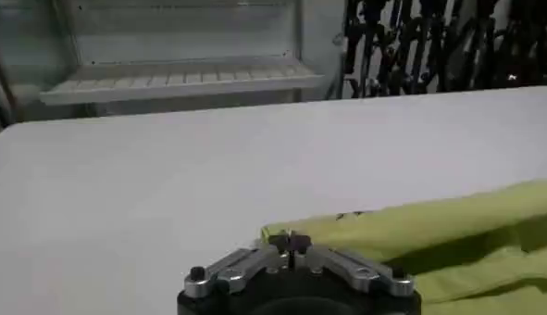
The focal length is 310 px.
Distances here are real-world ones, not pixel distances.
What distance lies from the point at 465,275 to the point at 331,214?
12.2 centimetres

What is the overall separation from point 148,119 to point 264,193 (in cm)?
31.3

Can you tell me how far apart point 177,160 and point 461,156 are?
1.290 ft

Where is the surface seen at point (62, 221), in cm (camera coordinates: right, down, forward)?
(-21.0, 6.4, 29.8)

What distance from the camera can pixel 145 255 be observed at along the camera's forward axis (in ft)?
0.854

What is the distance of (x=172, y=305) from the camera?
21.7 centimetres

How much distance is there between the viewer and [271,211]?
1.033 ft

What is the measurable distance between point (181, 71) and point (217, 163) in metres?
0.841

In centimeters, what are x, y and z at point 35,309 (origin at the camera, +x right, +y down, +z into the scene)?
(-17.1, 10.9, 21.3)

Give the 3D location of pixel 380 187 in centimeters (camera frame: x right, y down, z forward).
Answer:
(12.5, 3.5, 35.5)

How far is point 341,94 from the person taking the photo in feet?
3.280

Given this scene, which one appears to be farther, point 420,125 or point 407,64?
point 407,64

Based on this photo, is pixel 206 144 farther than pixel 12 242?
Yes

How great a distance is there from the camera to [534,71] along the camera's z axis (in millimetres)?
1319

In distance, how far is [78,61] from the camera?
1197 mm

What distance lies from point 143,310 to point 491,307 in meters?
0.249

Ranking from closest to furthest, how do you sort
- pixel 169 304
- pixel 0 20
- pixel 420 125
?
pixel 169 304 → pixel 420 125 → pixel 0 20

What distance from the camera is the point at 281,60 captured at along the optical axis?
130.6 centimetres

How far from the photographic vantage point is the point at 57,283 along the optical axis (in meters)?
0.232

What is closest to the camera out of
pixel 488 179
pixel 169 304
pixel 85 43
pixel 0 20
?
pixel 169 304

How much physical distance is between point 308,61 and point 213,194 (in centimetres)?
113.7

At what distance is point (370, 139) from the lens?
0.477m

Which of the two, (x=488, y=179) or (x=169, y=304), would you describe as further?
(x=488, y=179)
